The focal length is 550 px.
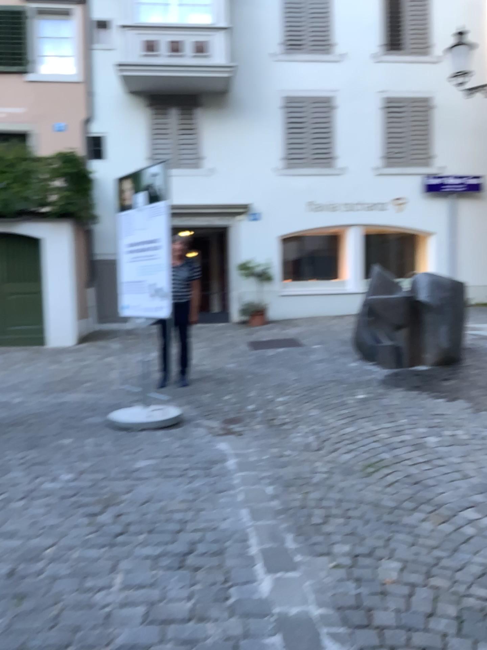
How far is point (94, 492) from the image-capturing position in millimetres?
3326

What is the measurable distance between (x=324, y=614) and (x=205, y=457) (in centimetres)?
197

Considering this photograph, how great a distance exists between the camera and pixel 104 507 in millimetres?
3104

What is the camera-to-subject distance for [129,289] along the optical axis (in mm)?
4918

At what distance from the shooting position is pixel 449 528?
2.75m

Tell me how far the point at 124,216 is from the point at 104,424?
1.86m

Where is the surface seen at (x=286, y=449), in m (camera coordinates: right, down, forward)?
(0.33, 0.98, 4.07)

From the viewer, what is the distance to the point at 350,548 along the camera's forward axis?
2.60 metres

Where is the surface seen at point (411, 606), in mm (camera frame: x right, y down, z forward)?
(654, 1120, 2123)

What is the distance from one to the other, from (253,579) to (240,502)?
31.8 inches

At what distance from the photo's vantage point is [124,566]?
247cm

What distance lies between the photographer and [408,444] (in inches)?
157

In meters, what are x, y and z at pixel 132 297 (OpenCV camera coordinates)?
(-1.00, -0.19, 4.93)

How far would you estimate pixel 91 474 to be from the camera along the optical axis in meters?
3.63

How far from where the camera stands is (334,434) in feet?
14.3

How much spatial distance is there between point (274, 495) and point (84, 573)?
4.03 feet
